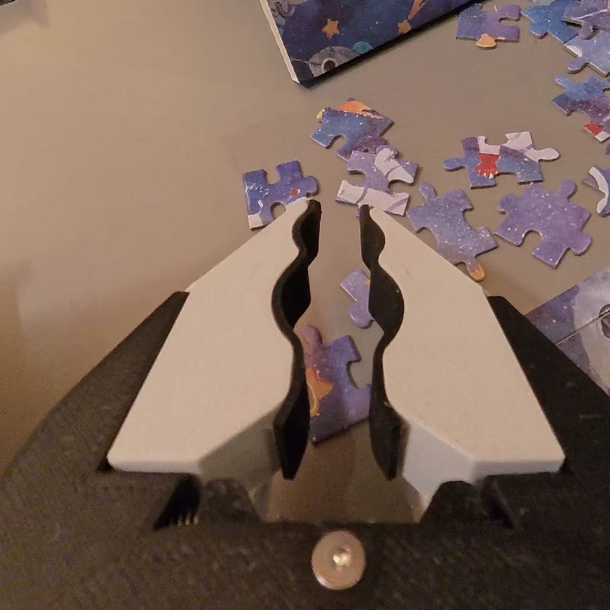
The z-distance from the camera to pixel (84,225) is 9 inches.
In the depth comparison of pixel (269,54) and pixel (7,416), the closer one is pixel (7,416).
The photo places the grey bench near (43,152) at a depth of 9 inches.
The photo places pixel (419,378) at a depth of 3 inches.
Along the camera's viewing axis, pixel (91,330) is 8 inches out.
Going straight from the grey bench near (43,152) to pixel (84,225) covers 2 inches.
